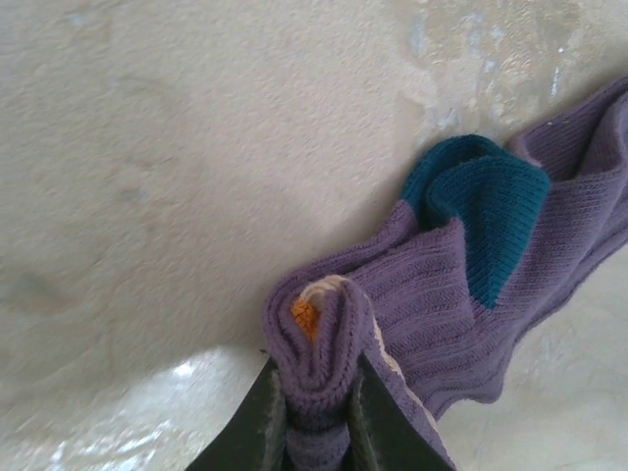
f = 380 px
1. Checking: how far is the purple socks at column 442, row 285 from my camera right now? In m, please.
About 0.110 metres.
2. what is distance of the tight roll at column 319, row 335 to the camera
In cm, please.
About 8.1 centimetres.
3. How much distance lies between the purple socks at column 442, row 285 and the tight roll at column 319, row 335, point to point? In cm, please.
About 4.6 centimetres.
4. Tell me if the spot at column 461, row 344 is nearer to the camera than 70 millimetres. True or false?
False.
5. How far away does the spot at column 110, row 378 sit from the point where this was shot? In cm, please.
About 9.2 centimetres.
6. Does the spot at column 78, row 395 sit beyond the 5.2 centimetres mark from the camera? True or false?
True.
